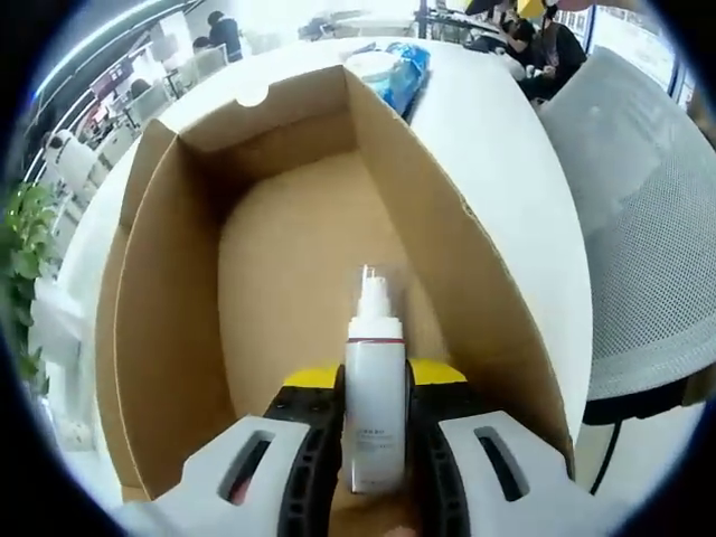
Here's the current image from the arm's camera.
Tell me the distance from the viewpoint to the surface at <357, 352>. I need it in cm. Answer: About 10.3 cm
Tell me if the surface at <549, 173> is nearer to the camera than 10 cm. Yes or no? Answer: No
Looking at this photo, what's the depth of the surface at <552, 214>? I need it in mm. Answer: About 171 mm
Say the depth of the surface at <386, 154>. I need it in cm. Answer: About 13.2 cm
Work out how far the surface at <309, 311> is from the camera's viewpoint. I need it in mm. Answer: About 146 mm
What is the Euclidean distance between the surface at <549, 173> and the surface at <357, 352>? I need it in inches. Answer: About 10.6 in
